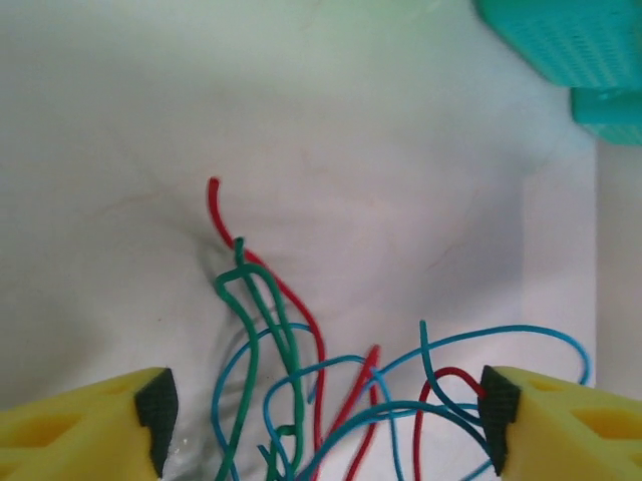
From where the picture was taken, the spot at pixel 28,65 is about 0.090 meters away.
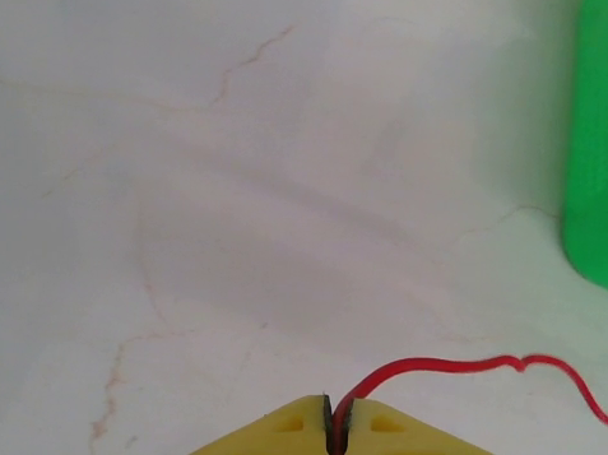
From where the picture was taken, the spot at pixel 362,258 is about 0.303 meters away.
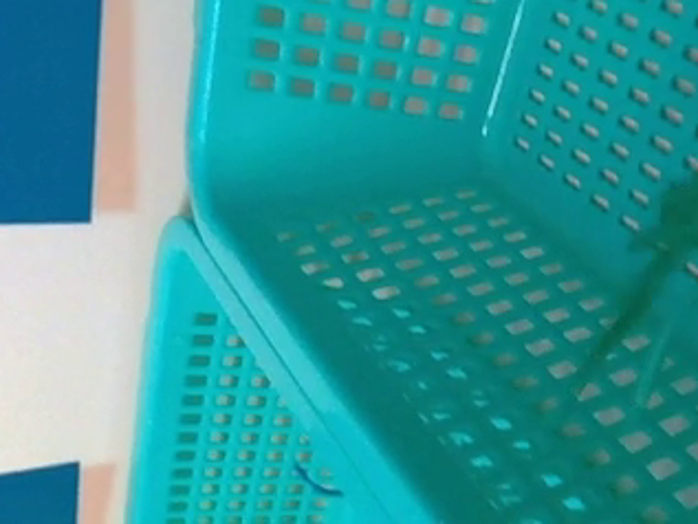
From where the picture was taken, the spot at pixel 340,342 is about 0.245 meters away.
